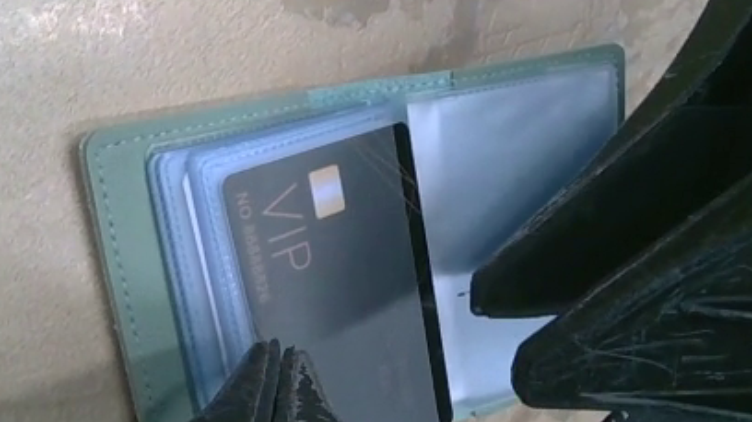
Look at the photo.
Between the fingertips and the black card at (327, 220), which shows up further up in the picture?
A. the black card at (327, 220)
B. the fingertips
A. the black card at (327, 220)
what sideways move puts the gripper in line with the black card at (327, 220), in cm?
1.0 cm right
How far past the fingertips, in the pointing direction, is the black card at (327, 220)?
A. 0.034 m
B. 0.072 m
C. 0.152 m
A. 0.034 m
